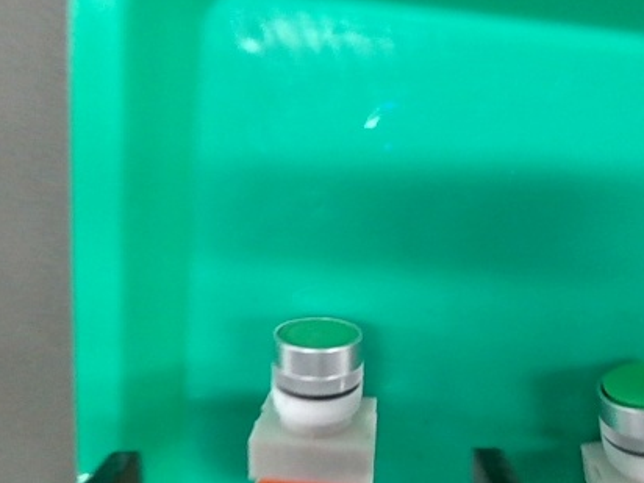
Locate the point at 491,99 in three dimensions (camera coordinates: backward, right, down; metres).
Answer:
(-0.168, 0.047, -0.040)

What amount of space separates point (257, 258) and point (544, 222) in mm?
87

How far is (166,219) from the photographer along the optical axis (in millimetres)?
182

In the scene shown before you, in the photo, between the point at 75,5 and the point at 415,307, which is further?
the point at 415,307

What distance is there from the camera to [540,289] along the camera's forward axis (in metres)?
0.181

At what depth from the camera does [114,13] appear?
15.0 centimetres

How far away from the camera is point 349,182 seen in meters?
0.179

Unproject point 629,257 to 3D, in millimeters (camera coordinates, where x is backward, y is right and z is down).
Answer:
(-175, 91, 5)

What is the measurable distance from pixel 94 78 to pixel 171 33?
2.5 centimetres

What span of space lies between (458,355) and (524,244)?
4.1 cm

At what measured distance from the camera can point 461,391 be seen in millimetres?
193

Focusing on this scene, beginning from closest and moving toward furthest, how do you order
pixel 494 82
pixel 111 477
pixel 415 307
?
pixel 111 477
pixel 494 82
pixel 415 307

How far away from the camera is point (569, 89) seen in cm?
16.5

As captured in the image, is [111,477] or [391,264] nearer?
[111,477]

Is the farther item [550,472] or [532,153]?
[550,472]

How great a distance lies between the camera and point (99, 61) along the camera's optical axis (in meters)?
0.154

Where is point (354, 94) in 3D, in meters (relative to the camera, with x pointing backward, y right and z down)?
(-0.173, 0.009, -0.041)

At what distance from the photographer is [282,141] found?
0.586 feet

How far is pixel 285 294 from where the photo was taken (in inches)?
7.54

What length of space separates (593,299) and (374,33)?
0.101m

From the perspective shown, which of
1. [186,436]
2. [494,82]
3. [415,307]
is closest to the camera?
[494,82]

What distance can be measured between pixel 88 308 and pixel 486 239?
0.384 ft

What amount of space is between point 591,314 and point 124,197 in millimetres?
141
